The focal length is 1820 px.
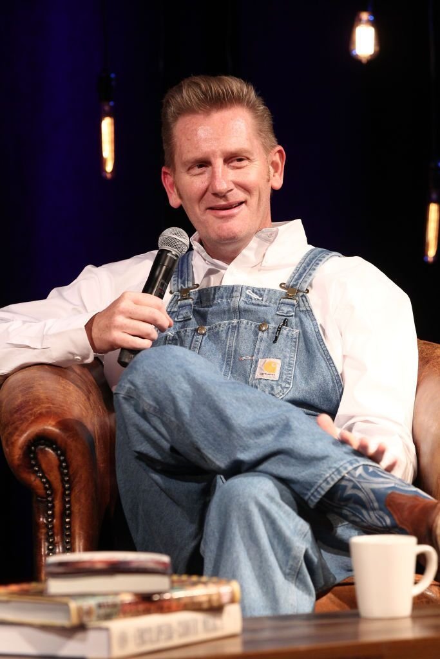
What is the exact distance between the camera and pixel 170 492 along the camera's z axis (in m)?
3.28

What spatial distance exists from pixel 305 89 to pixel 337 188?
43 centimetres

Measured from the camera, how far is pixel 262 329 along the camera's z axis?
413 cm

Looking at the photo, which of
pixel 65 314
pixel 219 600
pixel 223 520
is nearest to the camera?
pixel 219 600

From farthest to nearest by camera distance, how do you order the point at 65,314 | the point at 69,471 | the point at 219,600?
1. the point at 65,314
2. the point at 69,471
3. the point at 219,600

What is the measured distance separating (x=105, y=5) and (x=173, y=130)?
2371 mm

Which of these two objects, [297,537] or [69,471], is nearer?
[297,537]

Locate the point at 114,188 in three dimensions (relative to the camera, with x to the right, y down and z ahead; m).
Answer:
(-0.39, -0.53, 6.84)

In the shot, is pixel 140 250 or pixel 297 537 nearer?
pixel 297 537

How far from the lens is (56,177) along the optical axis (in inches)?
253

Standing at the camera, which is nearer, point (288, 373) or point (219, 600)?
point (219, 600)

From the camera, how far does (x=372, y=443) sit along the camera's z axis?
2.87m

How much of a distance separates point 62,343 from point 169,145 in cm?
85

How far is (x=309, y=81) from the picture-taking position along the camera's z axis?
24.5 ft

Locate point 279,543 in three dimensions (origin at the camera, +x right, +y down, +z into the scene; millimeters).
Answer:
(91, 327, 2779)

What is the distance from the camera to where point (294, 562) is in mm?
2781

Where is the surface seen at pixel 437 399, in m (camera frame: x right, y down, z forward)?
(0.45, 0.15, 3.75)

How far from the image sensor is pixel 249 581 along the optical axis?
2.64 m

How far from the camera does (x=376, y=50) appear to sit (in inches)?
258

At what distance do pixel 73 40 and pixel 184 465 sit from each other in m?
3.64

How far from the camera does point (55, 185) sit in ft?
21.1

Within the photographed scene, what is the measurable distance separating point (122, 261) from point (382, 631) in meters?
2.99

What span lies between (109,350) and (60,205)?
2479mm
